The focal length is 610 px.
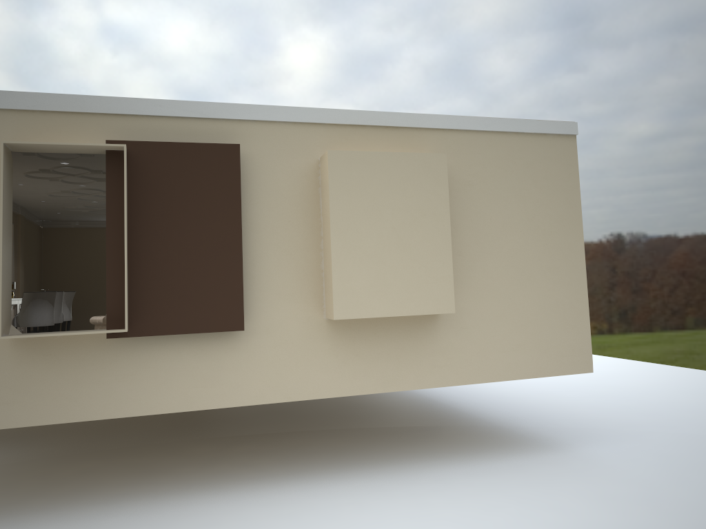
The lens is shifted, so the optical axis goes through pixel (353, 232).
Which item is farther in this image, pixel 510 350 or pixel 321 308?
pixel 510 350

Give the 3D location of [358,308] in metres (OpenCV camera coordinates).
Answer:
(0.05, 0.61, 4.86)

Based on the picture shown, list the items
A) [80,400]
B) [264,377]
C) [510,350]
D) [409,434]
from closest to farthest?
[80,400] → [264,377] → [510,350] → [409,434]

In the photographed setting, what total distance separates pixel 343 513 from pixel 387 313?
1.51 meters

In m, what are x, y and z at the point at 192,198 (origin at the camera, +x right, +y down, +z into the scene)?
(-1.24, -0.26, 4.71)

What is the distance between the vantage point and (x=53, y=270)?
12177mm

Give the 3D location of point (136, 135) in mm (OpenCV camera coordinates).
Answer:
(-1685, -753, 4760)

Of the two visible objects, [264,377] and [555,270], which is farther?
[555,270]

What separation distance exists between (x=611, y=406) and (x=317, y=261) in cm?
473

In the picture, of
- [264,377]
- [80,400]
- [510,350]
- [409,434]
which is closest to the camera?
[80,400]

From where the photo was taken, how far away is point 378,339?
5.17 m

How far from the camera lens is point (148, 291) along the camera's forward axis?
455 centimetres

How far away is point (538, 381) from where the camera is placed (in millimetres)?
9692

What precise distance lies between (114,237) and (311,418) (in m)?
4.04

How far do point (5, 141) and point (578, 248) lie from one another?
16.1ft

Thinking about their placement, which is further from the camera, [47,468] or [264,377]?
[47,468]

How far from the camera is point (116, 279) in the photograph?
177 inches

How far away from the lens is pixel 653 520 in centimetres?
404

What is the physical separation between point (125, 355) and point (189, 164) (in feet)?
5.01

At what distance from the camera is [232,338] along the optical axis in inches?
190

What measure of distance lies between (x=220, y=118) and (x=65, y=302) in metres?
4.97

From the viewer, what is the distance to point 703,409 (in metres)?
7.24

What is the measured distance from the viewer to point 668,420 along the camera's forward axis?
6766 mm
